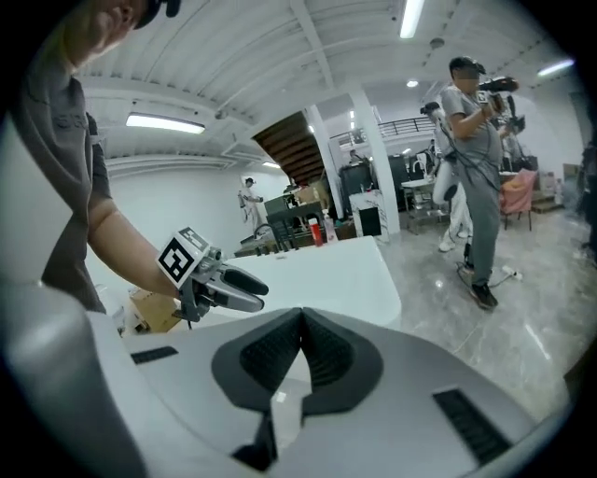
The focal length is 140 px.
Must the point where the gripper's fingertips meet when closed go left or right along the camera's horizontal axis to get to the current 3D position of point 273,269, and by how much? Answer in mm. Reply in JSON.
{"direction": "left", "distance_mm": 207}

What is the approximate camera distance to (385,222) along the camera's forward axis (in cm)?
179.3

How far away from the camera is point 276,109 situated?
2075mm

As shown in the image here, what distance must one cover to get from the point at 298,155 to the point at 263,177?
7.015 ft

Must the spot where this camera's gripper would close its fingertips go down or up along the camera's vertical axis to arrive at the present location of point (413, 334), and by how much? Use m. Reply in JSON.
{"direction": "down", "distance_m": 0.557}

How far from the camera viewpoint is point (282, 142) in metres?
3.071

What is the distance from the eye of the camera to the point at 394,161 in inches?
81.30

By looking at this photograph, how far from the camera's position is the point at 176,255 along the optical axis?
0.162 meters

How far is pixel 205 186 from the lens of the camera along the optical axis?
2.940 metres

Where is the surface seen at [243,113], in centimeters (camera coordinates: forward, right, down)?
(205.1, -107.8, -238.0)

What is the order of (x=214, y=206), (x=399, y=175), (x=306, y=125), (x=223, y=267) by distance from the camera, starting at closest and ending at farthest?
(x=223, y=267), (x=399, y=175), (x=306, y=125), (x=214, y=206)

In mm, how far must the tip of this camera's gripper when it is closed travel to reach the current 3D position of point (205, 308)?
199

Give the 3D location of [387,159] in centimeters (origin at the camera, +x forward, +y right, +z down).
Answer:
(182.4, 134.6, -123.8)

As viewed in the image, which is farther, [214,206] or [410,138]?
[410,138]

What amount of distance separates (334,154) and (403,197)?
1895mm

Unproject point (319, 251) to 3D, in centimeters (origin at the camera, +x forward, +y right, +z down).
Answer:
(100.2, 13.4, 9.1)

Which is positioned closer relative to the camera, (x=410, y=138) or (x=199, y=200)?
(x=199, y=200)

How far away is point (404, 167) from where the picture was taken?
6.751ft

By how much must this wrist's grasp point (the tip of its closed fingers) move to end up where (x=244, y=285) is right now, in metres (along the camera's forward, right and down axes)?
(0.145, -0.099, 0.035)

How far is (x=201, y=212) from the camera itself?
2814 mm

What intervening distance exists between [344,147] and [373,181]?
18.895 feet

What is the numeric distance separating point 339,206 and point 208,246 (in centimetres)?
261.9

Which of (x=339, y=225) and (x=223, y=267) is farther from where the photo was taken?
(x=339, y=225)

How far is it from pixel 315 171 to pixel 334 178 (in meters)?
1.675

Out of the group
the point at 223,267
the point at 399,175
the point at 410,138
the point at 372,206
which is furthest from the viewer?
the point at 410,138

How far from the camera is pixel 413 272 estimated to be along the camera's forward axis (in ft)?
3.871

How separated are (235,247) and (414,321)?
3.803 m
